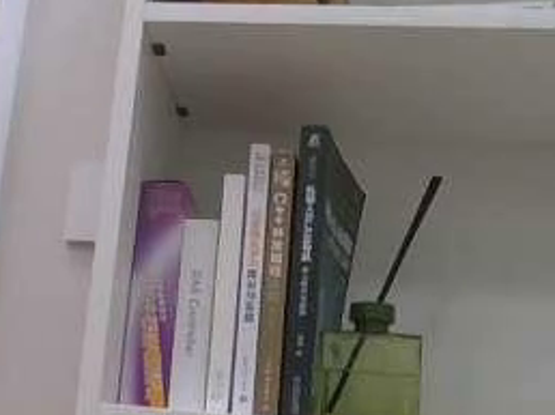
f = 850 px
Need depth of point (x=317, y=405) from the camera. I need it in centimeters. Looks like 74.5cm.
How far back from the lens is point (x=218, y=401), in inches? Its depth is about 27.1in.
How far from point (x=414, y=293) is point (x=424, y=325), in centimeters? The distance is about 3.5cm.
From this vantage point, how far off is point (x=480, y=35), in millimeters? Depth: 729mm.
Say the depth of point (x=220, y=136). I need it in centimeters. 95.2cm from the camera.
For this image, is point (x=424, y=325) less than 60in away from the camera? yes
